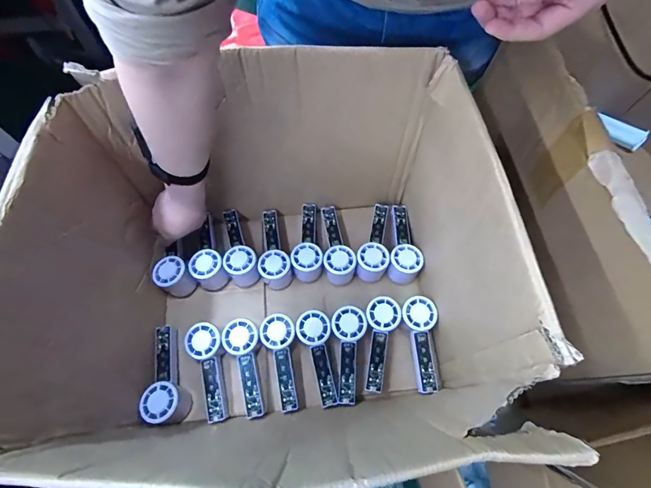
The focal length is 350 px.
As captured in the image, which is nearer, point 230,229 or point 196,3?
point 196,3

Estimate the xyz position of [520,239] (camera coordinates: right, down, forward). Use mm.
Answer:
(182, -4, 328)

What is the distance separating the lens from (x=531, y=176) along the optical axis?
1.596 feet

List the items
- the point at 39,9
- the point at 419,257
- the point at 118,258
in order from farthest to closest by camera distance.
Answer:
the point at 39,9 → the point at 419,257 → the point at 118,258

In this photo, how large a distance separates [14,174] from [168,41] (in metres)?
0.224

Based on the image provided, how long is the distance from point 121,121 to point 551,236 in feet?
1.917

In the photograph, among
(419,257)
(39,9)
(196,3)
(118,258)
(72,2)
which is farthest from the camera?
(72,2)

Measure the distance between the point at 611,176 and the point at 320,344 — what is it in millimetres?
439

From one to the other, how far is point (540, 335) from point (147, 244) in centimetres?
59.6

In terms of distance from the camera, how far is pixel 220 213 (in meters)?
0.719

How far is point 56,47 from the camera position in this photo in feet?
4.704

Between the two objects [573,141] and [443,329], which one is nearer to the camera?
[573,141]

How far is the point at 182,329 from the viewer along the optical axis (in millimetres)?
633

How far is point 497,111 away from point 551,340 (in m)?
0.380

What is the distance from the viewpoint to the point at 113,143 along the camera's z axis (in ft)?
1.608

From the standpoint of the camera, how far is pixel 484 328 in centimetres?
43.6

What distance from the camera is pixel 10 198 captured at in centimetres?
34.7

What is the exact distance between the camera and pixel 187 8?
0.253 metres

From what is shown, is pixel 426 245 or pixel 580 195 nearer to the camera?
pixel 580 195

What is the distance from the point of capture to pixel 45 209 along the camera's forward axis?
393 millimetres

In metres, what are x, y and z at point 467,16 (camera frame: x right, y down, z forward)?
(0.209, -0.334, 0.518)

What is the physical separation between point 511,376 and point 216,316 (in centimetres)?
48.9

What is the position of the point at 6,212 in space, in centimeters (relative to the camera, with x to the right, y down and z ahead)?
(-31.0, -3.0, 34.2)
